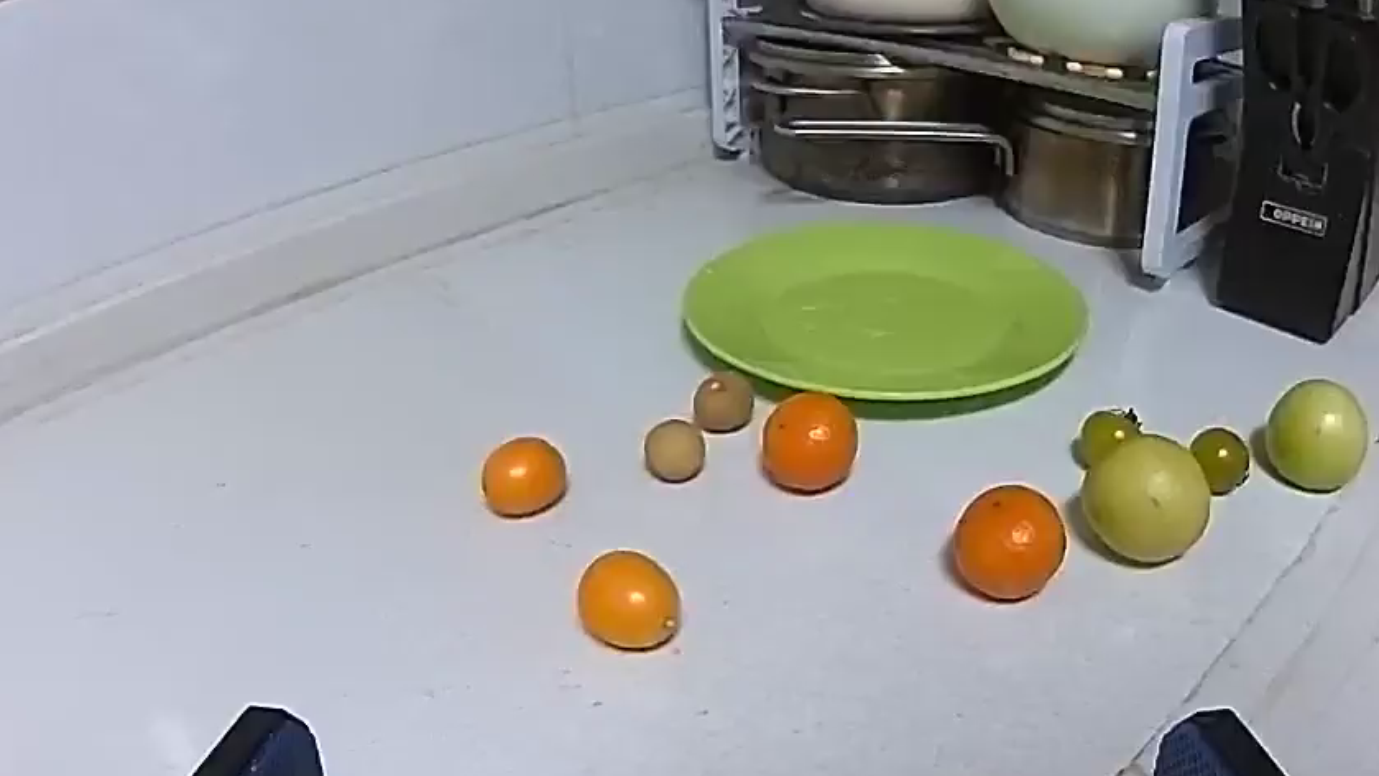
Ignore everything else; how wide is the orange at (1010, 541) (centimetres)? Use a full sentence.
The estimated width of the orange at (1010, 541) is 4.0 cm.

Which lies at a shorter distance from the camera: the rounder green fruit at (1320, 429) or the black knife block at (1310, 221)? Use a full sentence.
Depth-wise, of the rounder green fruit at (1320, 429) and the black knife block at (1310, 221), the nearer is the rounder green fruit.

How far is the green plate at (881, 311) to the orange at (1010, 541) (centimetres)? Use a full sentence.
The orange at (1010, 541) lies at a distance from the green plate at (881, 311) of about 24.4 cm.

